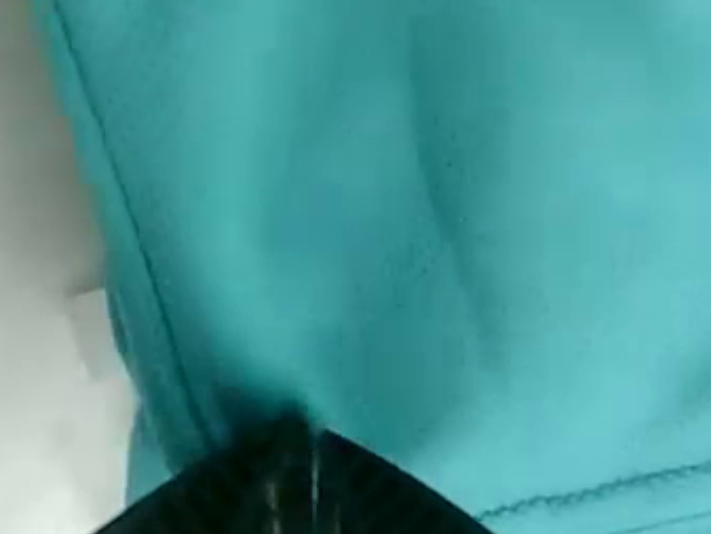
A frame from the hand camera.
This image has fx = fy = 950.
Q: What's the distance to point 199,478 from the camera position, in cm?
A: 11.6 centimetres.
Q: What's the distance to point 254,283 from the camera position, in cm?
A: 12.7 centimetres.
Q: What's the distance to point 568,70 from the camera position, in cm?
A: 12.7 centimetres.
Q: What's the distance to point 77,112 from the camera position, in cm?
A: 12.1 centimetres.
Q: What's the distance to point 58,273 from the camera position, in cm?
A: 12.8 centimetres.
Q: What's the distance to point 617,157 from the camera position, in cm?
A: 13.0 centimetres.
